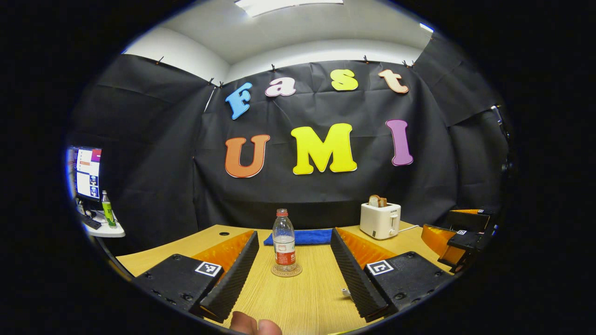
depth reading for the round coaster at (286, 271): 12.3 in
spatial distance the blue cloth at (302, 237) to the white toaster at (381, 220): 12.5 in
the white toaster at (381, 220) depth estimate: 18.0 in
